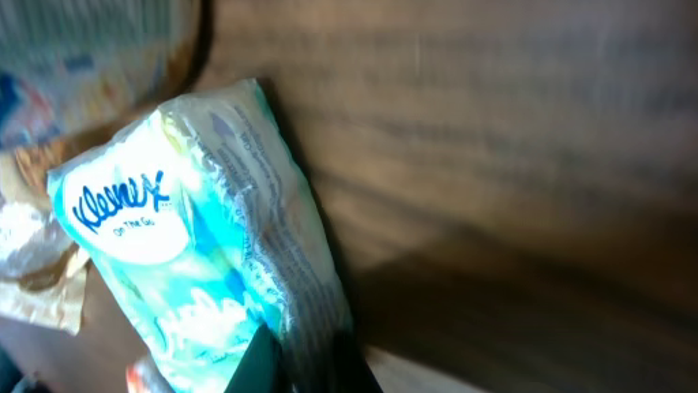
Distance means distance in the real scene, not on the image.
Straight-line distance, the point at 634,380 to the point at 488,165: 38 millimeters.
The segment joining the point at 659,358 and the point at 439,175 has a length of 39 millimeters.
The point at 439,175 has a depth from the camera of 73 millimeters.
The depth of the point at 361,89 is 75 millimeters.
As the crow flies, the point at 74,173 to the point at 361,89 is 61 millimeters.
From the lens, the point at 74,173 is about 86 millimeters away.
